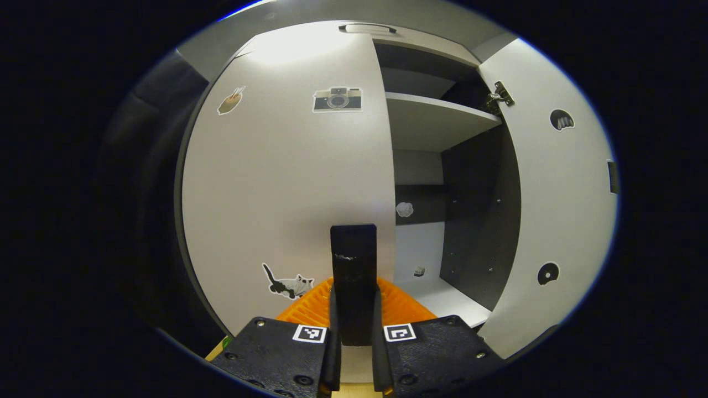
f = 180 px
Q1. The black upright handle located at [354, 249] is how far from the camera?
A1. 0.108 m

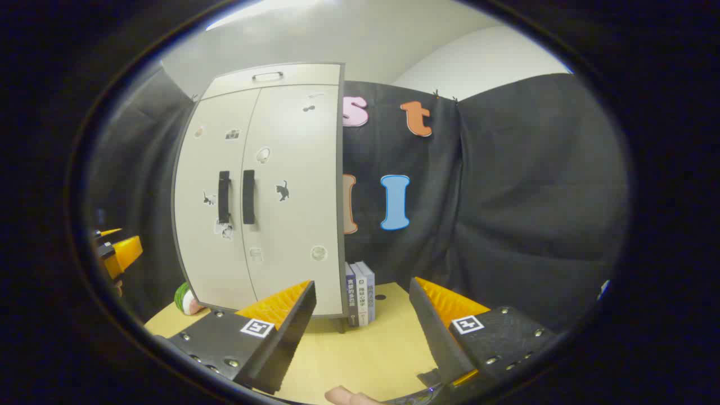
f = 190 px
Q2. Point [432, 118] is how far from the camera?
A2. 1.028 m

